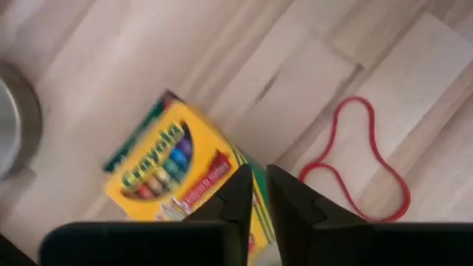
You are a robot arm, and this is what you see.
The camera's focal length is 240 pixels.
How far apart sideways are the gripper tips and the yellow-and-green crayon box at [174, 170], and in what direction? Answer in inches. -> left: 1.9 inches
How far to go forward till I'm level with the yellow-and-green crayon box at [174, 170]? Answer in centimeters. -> approximately 2.9 centimeters
